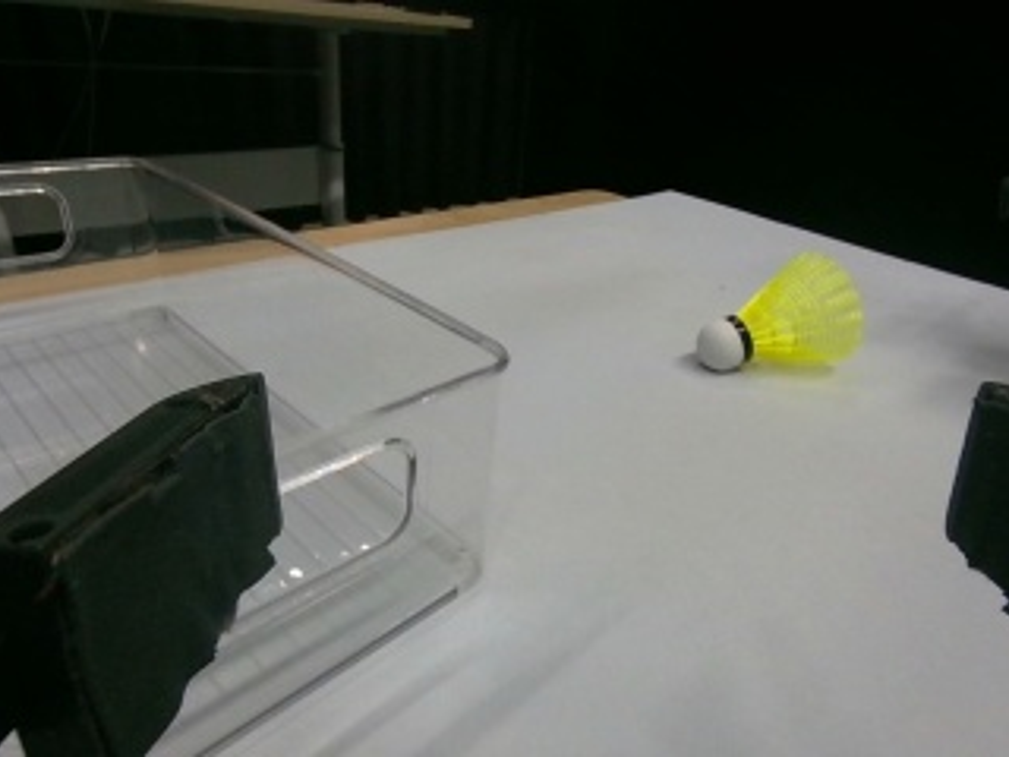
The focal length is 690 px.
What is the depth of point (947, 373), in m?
0.401
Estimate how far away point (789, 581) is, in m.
0.234
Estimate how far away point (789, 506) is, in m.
0.271
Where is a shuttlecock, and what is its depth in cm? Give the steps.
Pixel: (796, 323)
Endpoints: (776, 274), (782, 362)
Span in the image = sqrt((782 - 776)^2 + (362 - 274)^2) = 88 px
True span ≈ 4.9 cm
Depth = focal length * true span / span in the image = 690 * 4.9 / 88 = 38.4 cm
